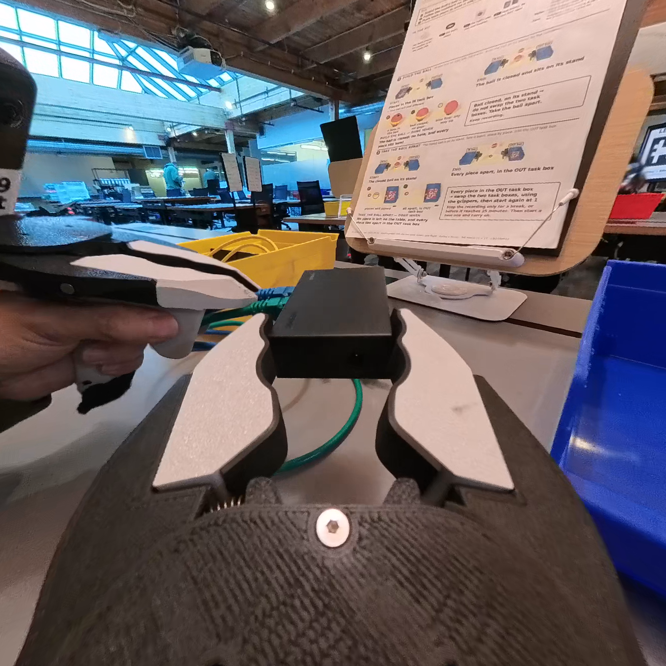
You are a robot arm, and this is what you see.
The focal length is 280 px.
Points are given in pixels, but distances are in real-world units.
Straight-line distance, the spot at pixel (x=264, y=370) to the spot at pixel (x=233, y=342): 0.7 in.
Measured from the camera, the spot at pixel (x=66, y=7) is 137.4 in away.
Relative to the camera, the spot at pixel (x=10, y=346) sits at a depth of 5.7 in.
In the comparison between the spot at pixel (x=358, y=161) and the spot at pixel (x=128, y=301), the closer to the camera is the spot at pixel (x=128, y=301).
